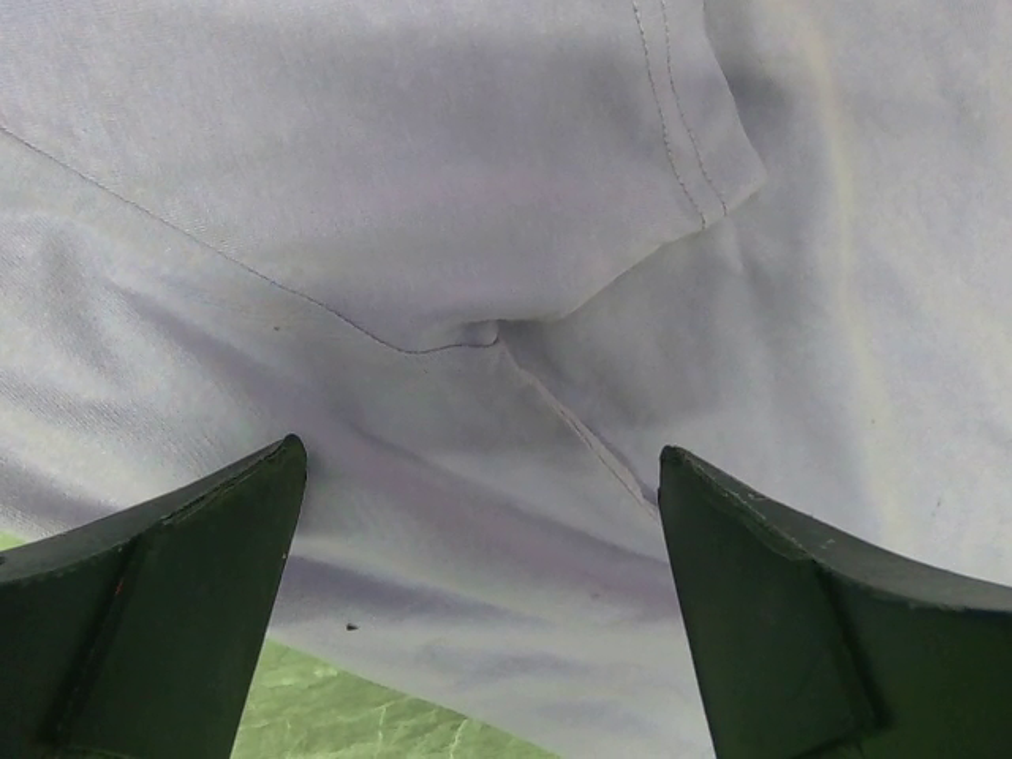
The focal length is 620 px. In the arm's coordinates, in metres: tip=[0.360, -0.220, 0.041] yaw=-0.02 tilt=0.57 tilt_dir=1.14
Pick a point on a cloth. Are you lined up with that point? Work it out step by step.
Cloth: pixel (462, 244)
Going straight down, the gripper lands at: (462, 418)
Offset right in the image ≈ 0.002 m
Offset up in the image ≈ 0.046 m
Image right, in the arm's axes = (cos(yaw), sin(yaw)) = (cos(-0.02), sin(-0.02)) = (1.000, -0.020)
Image up, in the arm's axes = (-sin(yaw), cos(yaw)) = (0.020, 1.000)
Move = offset right × image right + offset up × image up = 0.002 × (1.000, -0.020) + 0.046 × (0.020, 1.000) = (0.003, 0.046) m
Goal = tip + move = (0.360, -0.220) + (0.003, 0.046) = (0.363, -0.174) m
Distance to move = √(0.003² + 0.046²) = 0.046 m
Lined up (within 0.02 m)? 0.046 ≥ 0.02, so no
